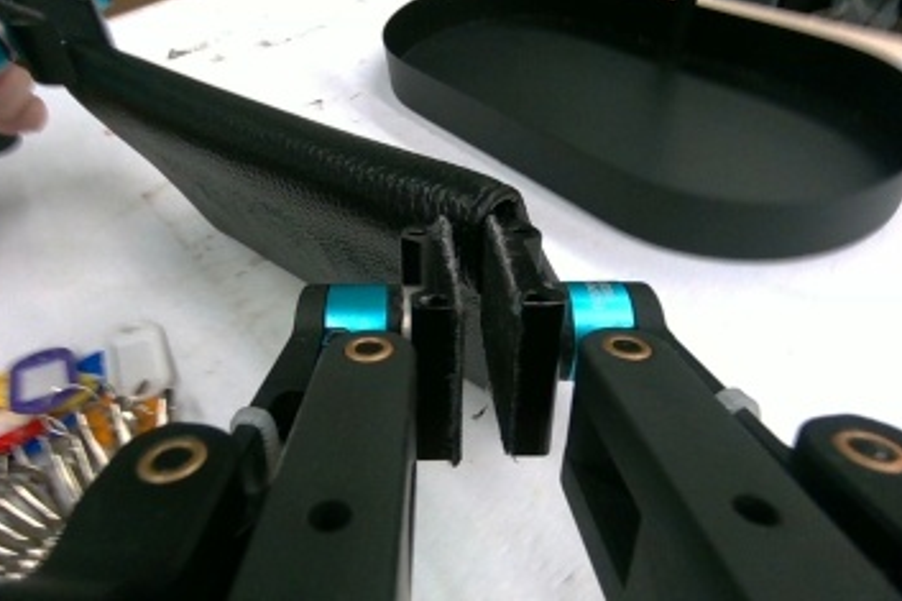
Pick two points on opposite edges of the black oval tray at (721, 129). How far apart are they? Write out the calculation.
Physical size: about 28.6 cm
Edges: (394, 17), (900, 197)
Size in the image = sqrt((900 - 394)^2 + (197 - 17)^2) = 537 px
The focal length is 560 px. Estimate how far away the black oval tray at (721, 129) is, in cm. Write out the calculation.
Distance from the camera = focal length * physical size / size in the image = 560 * 28.6 / 537 = 29.8 cm
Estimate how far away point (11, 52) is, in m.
0.181
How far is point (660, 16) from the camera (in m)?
0.331
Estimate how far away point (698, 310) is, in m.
0.203
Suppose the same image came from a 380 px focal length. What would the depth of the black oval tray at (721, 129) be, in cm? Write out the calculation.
Distance from the camera = focal length * physical size / size in the image = 380 * 28.6 / 537 = 20.2 cm
